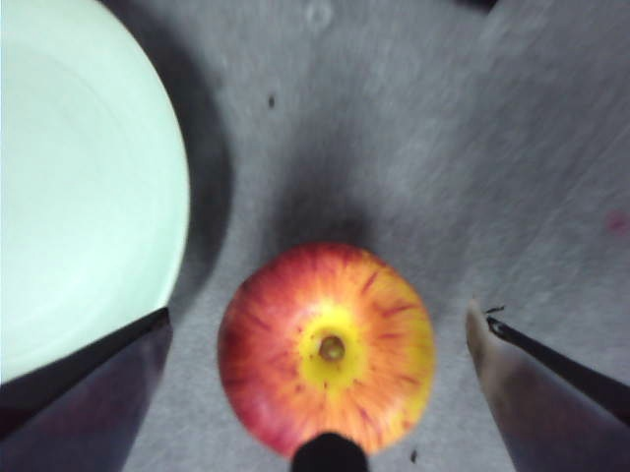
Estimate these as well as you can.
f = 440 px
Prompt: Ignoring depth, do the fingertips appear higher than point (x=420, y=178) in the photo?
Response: no

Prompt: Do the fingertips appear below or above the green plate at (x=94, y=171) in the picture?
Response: below

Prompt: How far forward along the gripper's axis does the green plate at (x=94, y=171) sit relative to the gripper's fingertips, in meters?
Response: about 0.074 m

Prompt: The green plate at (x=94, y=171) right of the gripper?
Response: no

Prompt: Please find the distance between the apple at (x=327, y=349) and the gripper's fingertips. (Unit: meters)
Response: about 0.009 m

